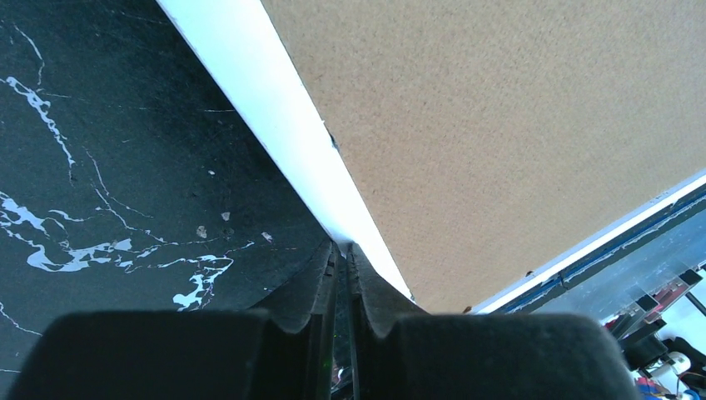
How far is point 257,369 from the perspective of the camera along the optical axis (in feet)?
0.118

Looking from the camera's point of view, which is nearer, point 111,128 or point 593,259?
point 111,128

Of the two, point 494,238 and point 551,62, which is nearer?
point 551,62

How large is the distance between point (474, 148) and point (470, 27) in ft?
0.168

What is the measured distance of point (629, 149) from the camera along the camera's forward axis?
7.99 inches

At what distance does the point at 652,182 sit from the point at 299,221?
0.256 meters

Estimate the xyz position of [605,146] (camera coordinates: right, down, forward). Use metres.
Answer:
(0.137, -0.030, 0.188)

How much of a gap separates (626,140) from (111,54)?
236 millimetres

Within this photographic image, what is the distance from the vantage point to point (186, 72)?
0.102m

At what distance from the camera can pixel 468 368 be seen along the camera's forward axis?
0.098 ft

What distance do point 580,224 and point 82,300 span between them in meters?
0.291

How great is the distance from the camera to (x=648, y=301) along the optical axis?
75.6 cm

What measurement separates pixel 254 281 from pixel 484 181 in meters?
0.120

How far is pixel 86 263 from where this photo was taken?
13.1 cm

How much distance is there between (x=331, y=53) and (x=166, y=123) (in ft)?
0.182

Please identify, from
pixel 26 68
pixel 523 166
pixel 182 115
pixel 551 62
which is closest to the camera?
pixel 26 68

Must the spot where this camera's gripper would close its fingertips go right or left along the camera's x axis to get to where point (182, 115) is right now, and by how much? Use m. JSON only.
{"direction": "left", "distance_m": 0.048}

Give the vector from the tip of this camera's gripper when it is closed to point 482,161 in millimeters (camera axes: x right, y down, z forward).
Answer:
(60, -36, 3)

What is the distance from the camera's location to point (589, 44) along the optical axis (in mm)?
132

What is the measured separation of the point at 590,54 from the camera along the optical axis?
136mm

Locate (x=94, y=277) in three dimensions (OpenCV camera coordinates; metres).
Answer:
(-0.097, 0.029, 0.137)

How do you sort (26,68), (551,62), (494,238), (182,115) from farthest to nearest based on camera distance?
(494,238) → (551,62) → (182,115) → (26,68)

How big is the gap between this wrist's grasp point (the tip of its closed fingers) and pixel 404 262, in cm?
4.9

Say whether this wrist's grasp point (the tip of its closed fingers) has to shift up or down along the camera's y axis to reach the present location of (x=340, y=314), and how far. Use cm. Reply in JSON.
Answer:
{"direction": "down", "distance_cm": 5.5}

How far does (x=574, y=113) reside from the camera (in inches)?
6.19

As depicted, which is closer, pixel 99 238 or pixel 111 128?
pixel 111 128

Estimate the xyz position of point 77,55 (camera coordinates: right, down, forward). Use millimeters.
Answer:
(-68, -37, 89)
